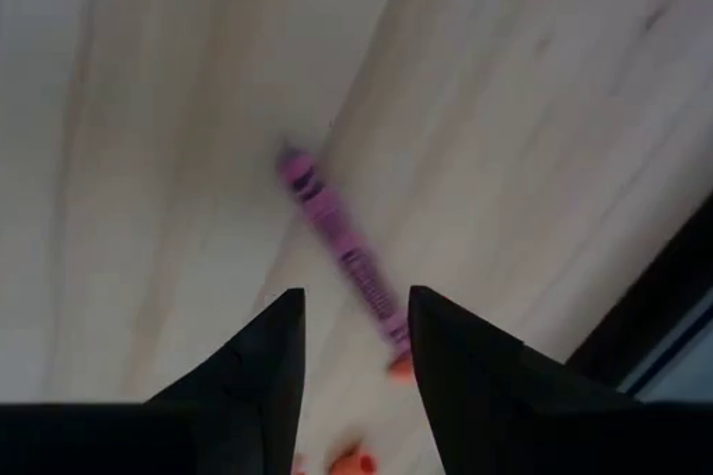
gap between jaw tips and the pink crayon located at 317,196?
3.1 centimeters
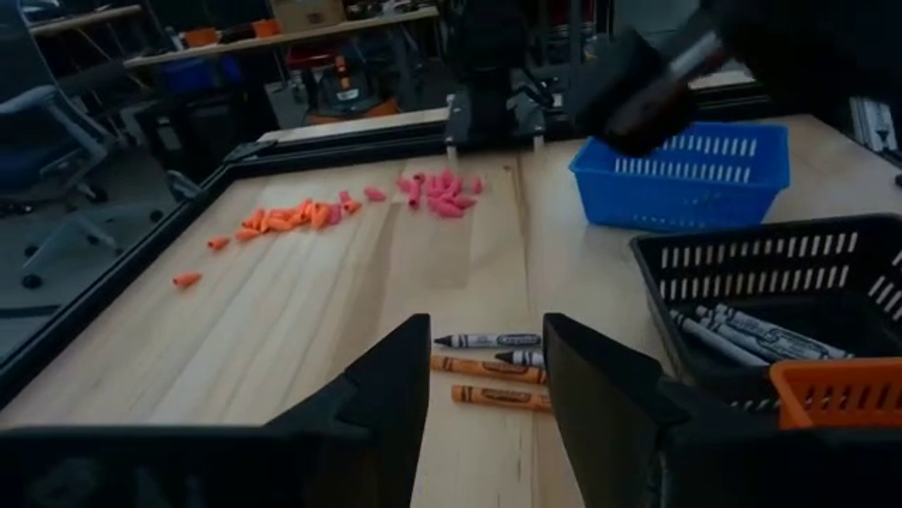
gap between jaw tips and the black tray located at 806,274?
27.8 centimeters
